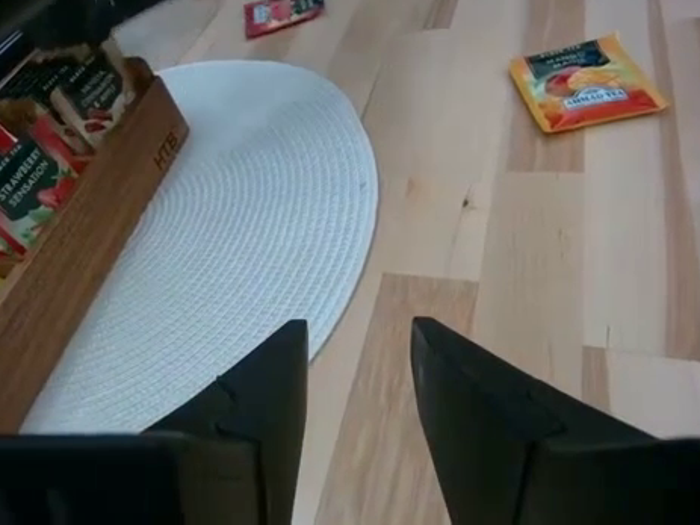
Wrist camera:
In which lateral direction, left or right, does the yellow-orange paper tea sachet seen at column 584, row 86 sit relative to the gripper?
The answer is right.
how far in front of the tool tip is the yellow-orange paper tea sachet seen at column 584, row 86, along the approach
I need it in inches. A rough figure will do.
Approximately 8 in.
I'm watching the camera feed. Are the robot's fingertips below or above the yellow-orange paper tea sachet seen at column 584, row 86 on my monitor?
The robot's fingertips appear below the yellow-orange paper tea sachet seen at column 584, row 86 in the camera image.
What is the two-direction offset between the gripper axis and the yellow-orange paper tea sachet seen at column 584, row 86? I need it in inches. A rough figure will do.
It's 6 in to the right and 2 in up in the gripper's frame.
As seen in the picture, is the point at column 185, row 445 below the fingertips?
Yes.
